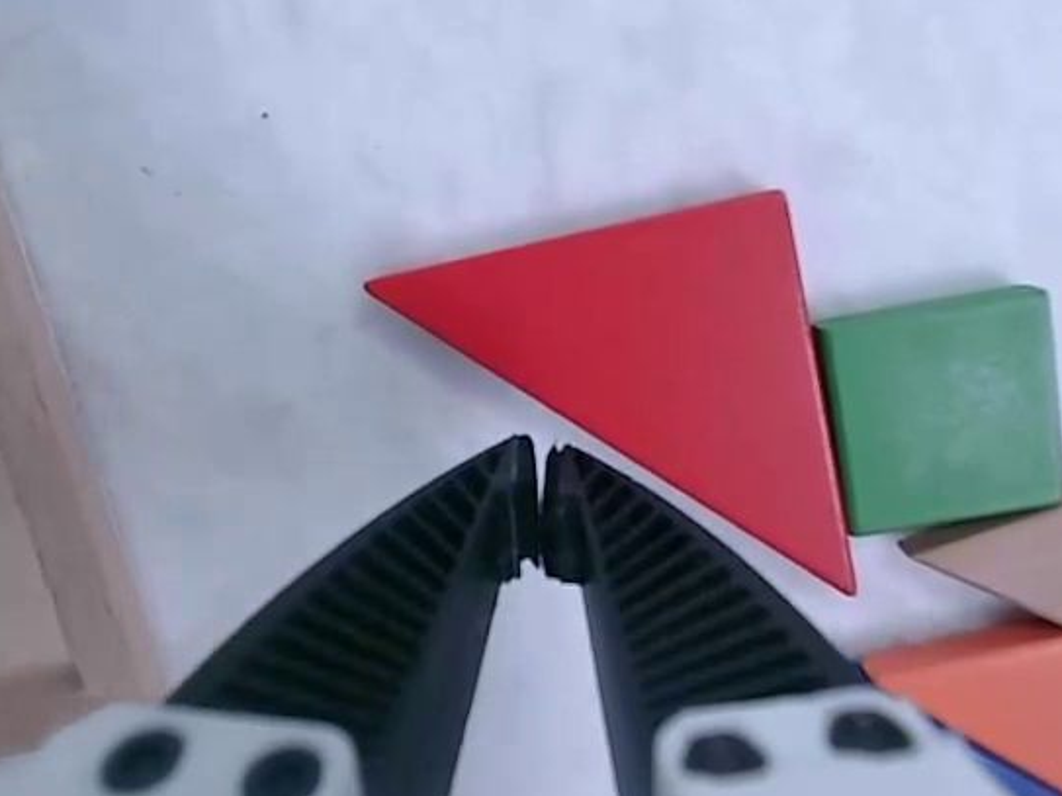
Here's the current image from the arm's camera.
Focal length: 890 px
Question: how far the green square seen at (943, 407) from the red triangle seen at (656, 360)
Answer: About 49 millimeters.

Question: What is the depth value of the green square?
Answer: Maybe 150 millimeters.

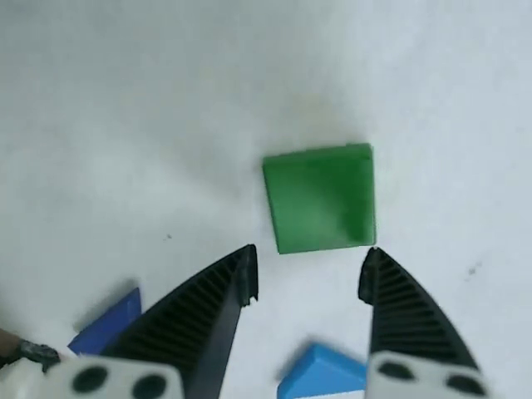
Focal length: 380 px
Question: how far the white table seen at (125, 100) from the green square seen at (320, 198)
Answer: About 76 millimeters.

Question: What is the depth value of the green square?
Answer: Maybe 137 millimeters.

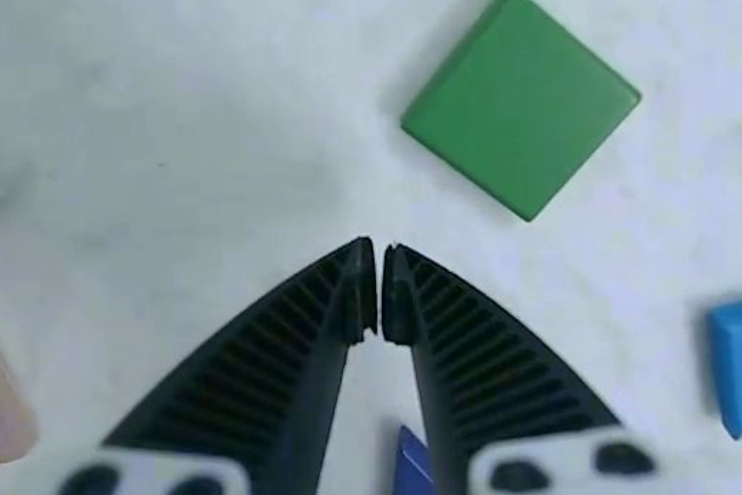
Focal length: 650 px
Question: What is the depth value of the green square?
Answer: Maybe 135 millimeters.

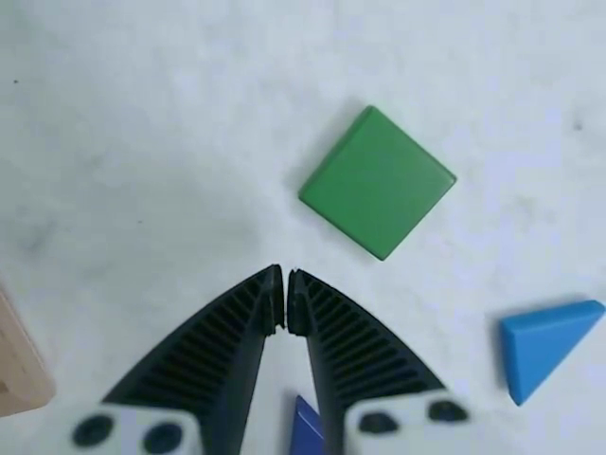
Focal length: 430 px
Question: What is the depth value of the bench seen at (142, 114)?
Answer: Maybe 139 millimeters.

